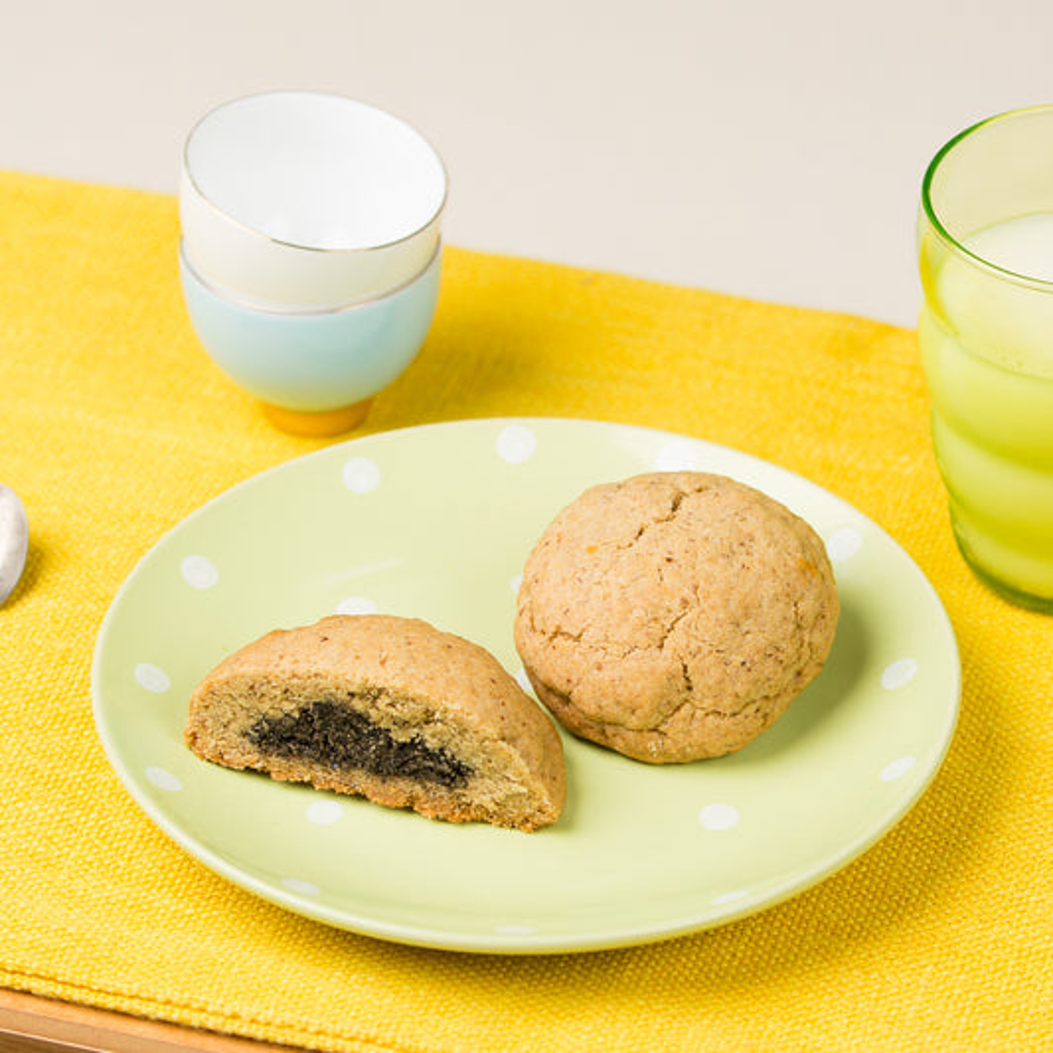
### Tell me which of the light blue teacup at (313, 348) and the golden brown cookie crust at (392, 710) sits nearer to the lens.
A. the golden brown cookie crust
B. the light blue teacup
A

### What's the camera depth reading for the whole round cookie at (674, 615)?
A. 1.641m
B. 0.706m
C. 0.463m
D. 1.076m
C

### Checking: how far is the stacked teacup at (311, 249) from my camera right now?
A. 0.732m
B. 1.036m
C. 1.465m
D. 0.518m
D

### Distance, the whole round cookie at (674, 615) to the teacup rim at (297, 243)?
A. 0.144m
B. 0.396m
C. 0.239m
A

